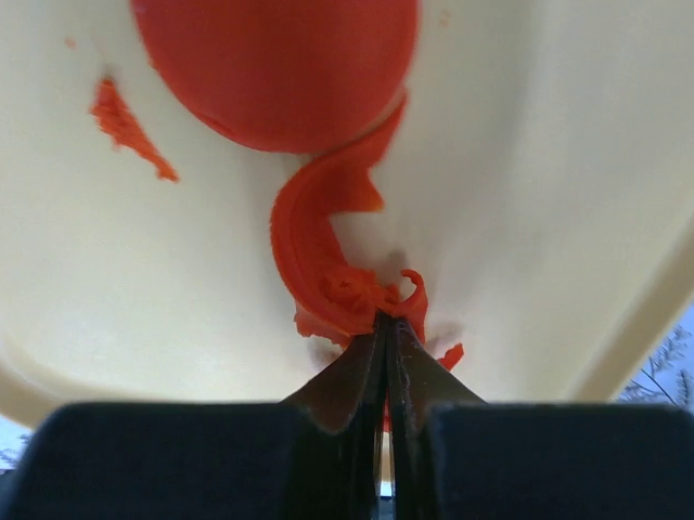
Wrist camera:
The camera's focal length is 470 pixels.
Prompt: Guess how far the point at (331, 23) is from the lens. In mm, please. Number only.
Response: 104

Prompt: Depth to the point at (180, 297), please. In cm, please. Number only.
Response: 15.7

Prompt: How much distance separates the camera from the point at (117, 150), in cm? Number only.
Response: 13.0

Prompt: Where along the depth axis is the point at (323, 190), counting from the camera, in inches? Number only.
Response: 5.0

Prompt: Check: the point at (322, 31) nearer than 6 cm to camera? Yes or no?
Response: No.

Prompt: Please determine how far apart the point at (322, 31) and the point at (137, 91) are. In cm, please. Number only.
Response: 5.0

